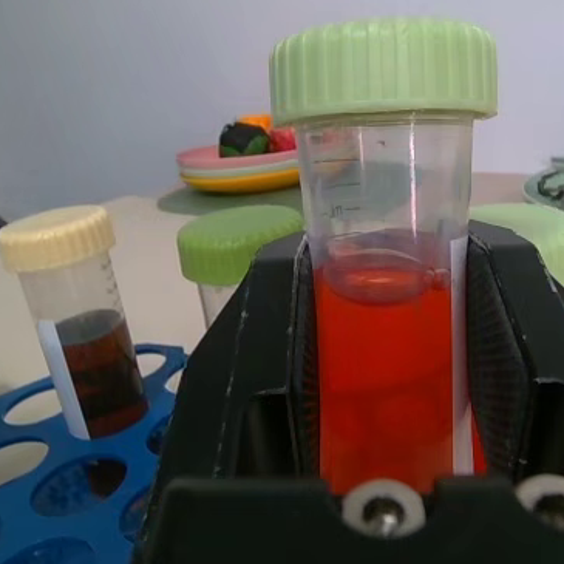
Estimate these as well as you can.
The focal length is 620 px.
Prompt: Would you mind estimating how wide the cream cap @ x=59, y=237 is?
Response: 3.5 cm.

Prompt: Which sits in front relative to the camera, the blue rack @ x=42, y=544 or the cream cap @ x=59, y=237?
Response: The blue rack.

